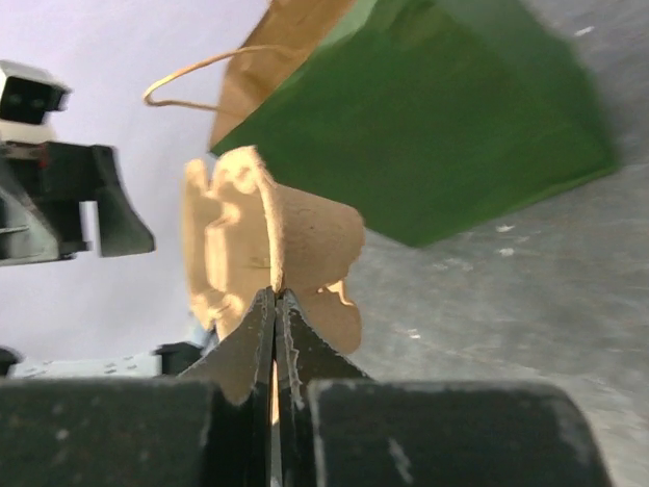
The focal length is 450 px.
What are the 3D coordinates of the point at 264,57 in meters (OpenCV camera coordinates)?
(-0.058, -0.177, 0.426)

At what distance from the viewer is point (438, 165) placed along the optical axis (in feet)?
1.26

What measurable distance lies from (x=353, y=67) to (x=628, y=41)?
288mm

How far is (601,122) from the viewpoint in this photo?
38.3cm

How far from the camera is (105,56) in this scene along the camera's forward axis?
0.72 metres

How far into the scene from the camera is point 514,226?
1.465ft

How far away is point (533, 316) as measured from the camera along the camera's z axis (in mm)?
404

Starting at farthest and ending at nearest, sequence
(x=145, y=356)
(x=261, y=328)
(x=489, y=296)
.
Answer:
1. (x=145, y=356)
2. (x=489, y=296)
3. (x=261, y=328)

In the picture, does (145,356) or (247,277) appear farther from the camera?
(145,356)

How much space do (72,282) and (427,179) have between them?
735 millimetres

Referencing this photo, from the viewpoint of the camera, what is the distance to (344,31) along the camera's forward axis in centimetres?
26.6

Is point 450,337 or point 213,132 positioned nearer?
point 213,132

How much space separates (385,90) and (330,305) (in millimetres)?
193

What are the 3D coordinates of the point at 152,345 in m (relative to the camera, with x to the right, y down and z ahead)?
(-0.383, 0.228, 0.964)

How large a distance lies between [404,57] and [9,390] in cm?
29.0

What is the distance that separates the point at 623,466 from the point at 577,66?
0.30m

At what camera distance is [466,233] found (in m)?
0.49

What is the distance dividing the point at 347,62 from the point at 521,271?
25.6 centimetres

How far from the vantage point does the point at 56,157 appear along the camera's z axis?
355 mm

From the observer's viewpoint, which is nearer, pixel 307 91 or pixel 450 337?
pixel 307 91

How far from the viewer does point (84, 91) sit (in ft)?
2.39

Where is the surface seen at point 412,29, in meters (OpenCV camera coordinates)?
(0.051, -0.125, 0.269)

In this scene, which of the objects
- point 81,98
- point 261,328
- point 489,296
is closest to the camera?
point 261,328
